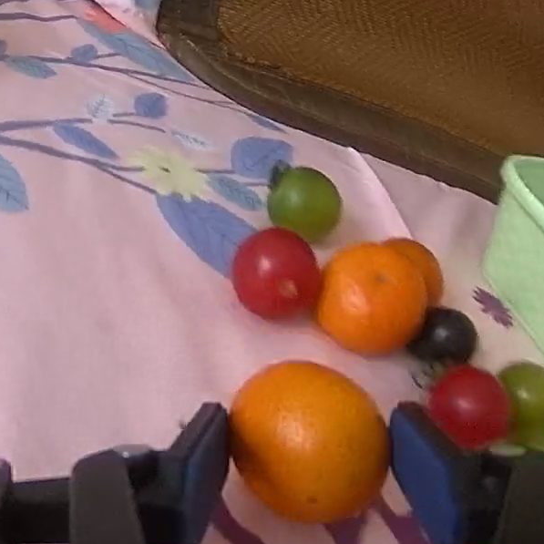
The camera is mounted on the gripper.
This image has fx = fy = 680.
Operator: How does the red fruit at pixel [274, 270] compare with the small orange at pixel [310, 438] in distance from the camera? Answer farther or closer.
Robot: farther
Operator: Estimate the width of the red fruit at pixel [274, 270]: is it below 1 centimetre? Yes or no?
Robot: no
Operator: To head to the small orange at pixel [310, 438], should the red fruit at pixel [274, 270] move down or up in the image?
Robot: down
